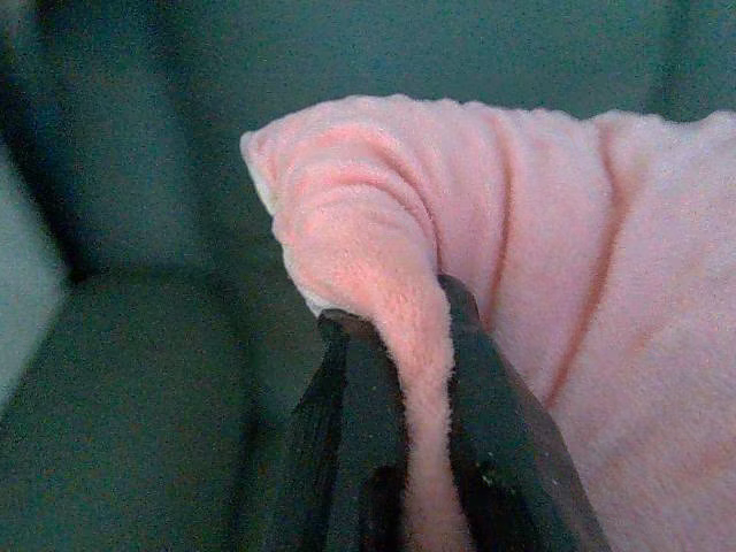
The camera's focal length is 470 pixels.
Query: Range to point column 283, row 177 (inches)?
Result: Looks like 5 in.
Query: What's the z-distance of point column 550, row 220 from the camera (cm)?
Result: I'd estimate 11 cm.
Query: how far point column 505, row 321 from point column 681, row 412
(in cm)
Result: Around 3 cm.
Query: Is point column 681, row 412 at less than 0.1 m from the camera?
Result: Yes
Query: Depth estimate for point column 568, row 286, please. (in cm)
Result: The camera is 10 cm from point column 568, row 286.
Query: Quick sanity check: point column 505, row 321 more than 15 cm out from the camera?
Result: No
